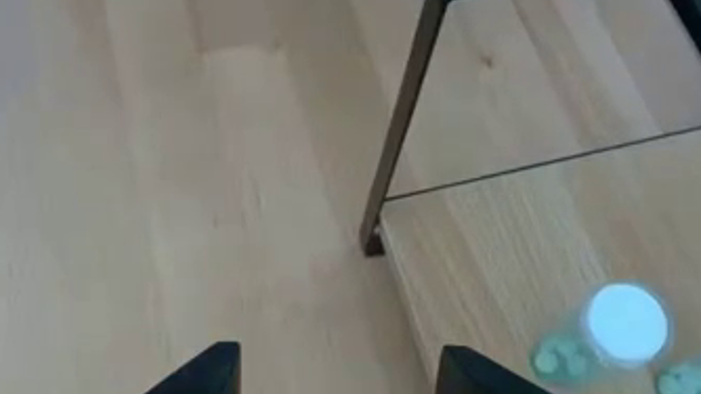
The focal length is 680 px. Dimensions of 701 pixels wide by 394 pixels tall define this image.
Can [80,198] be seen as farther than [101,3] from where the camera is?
No

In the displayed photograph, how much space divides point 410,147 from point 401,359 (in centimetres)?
11.7

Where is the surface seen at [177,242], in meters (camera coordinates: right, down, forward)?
(-0.089, 0.023, 0.340)

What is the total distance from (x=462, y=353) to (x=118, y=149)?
0.299 meters

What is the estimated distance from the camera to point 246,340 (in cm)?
32.1

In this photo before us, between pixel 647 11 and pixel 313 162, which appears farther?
pixel 647 11

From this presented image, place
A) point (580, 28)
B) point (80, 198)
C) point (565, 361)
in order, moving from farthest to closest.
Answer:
1. point (580, 28)
2. point (80, 198)
3. point (565, 361)

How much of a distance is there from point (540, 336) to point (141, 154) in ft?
0.723

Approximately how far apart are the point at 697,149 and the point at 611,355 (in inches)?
6.11

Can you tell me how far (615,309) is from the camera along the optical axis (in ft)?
0.762

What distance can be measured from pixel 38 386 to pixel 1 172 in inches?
4.70

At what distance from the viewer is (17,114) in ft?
1.194

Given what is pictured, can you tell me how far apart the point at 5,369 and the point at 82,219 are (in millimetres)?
84

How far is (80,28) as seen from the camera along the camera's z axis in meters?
0.393

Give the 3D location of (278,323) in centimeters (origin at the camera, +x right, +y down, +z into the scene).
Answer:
(-3.6, 6.2, 32.6)

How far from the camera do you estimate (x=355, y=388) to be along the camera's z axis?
0.316m

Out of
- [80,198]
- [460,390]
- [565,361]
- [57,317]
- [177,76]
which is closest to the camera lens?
[460,390]

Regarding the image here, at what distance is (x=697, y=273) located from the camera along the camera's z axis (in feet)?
1.021

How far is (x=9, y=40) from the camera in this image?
0.385 metres

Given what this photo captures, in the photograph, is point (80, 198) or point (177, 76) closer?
point (80, 198)

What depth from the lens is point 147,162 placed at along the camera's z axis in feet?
1.176

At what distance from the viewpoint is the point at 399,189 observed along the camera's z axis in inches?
14.38

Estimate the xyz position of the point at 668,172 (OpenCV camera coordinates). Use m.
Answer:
(0.146, -0.010, 0.332)
